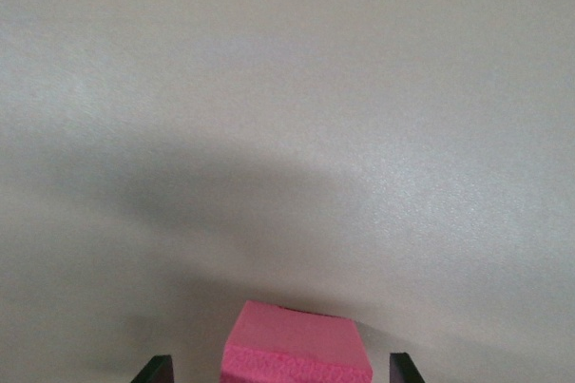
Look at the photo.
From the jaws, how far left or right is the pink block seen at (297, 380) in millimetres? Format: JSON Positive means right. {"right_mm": 7}
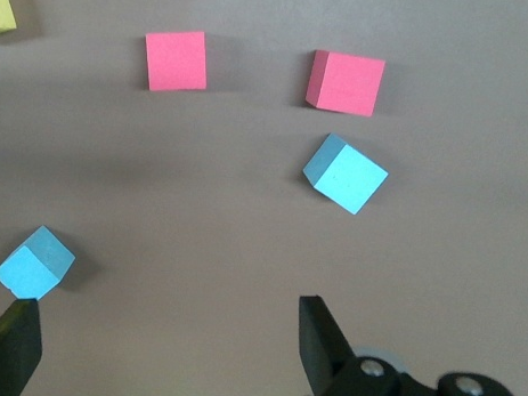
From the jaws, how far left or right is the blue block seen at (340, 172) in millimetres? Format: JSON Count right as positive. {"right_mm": 164}
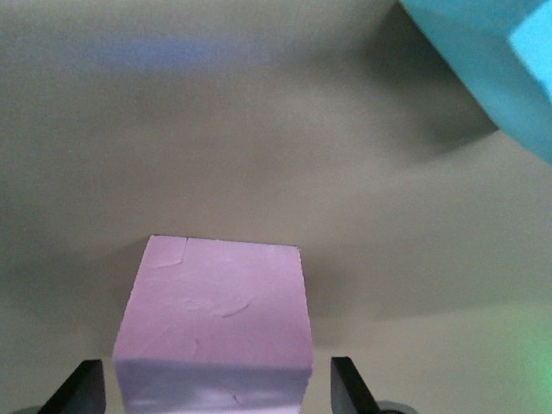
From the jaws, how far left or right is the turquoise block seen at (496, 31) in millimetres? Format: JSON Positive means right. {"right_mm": 55}
